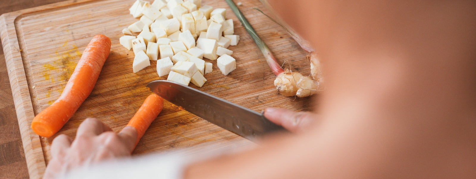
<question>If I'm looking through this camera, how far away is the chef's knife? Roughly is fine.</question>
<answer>around 471 millimetres</answer>
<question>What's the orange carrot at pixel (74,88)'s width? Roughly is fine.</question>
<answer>around 29 millimetres</answer>
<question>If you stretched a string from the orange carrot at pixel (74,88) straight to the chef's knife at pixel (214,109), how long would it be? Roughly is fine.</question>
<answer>around 174 millimetres</answer>
